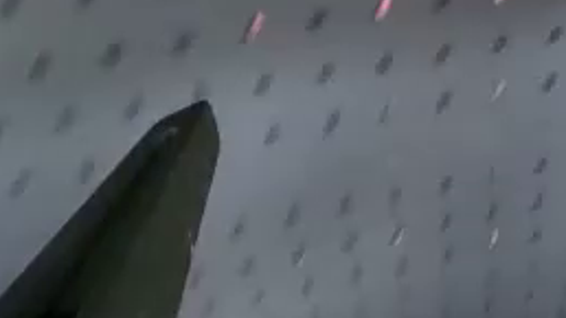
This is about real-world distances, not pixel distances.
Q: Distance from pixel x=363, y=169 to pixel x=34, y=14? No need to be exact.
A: 15 cm
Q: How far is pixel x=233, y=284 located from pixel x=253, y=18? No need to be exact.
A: 14 cm
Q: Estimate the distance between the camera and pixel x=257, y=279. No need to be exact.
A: 37 cm
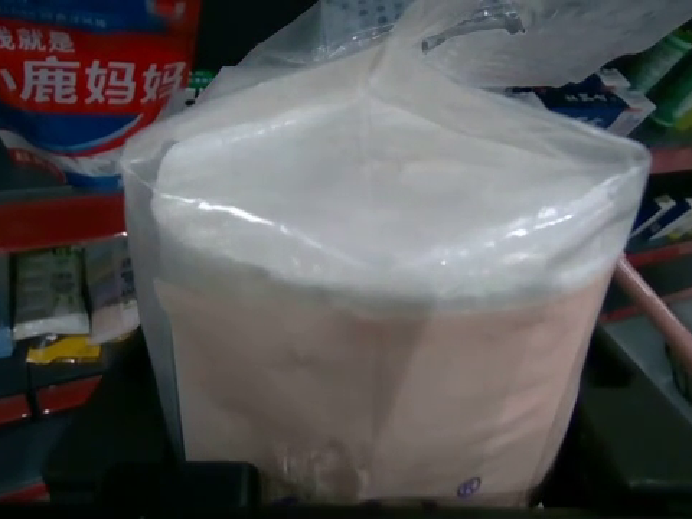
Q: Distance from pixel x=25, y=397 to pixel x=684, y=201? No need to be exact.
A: 127 cm
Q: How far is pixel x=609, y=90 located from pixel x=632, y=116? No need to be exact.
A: 5 cm
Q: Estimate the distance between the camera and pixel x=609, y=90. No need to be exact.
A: 64 cm
